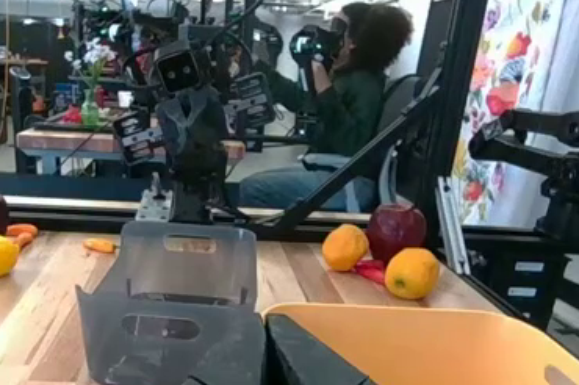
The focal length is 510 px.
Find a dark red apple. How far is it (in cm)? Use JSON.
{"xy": [398, 226], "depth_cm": 66.8}
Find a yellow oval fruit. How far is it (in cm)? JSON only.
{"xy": [412, 269], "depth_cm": 59.2}
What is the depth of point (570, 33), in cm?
270.3
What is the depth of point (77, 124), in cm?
194.4
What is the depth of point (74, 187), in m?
1.724
